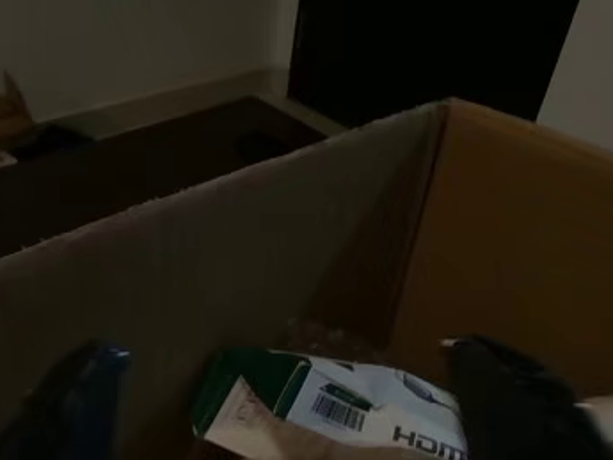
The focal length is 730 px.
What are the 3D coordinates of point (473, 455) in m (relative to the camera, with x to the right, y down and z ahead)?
(0.022, 0.030, 0.100)

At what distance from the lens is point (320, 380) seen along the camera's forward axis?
276mm

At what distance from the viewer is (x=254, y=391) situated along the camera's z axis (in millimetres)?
289

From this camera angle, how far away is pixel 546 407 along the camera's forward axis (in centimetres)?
8.9

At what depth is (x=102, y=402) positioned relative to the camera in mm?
91

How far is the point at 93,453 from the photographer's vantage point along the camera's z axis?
0.086m

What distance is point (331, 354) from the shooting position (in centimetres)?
34.8

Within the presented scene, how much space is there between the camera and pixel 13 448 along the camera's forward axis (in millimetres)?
77

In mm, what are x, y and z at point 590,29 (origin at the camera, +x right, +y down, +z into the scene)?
(342, -244, 945)

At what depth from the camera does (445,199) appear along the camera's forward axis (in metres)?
0.379

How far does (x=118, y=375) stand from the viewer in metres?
0.101
